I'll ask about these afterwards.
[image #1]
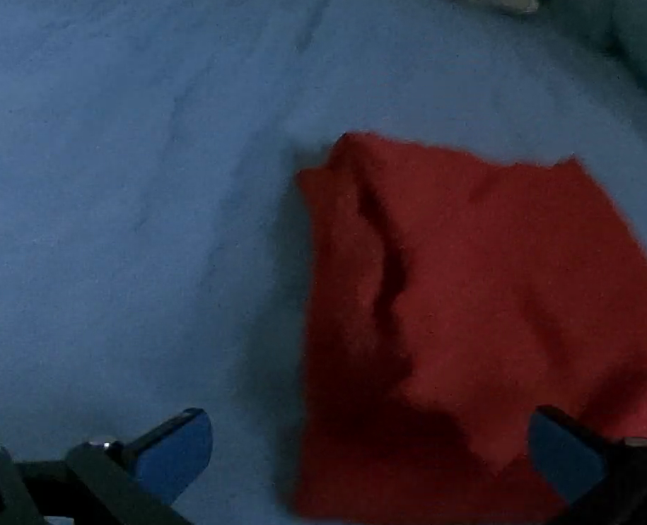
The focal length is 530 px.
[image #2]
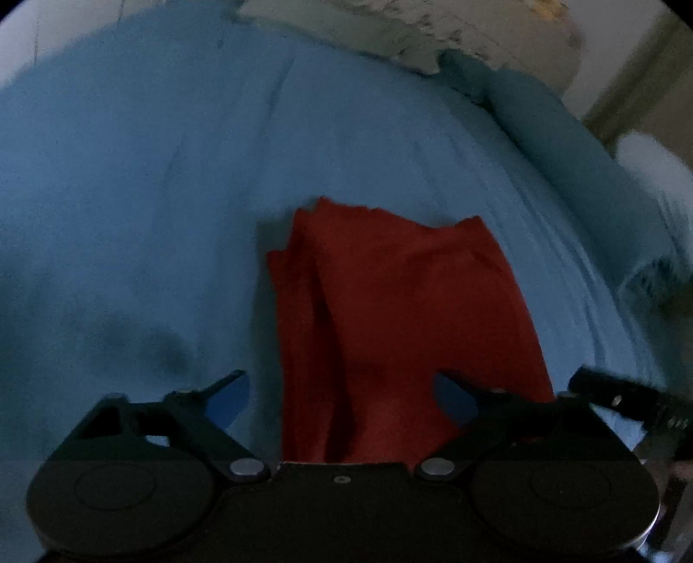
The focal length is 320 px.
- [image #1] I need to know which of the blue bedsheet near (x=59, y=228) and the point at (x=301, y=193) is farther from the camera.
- The point at (x=301, y=193)
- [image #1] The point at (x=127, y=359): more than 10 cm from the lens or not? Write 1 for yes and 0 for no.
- 1
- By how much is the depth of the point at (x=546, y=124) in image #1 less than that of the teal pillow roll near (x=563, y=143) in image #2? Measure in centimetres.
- 13.0 cm
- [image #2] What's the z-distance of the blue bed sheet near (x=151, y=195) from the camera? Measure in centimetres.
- 20.1 cm
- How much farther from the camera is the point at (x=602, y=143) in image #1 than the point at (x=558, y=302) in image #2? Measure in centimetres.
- 17.9 cm
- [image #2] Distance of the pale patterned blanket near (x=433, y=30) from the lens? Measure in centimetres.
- 97.4 cm
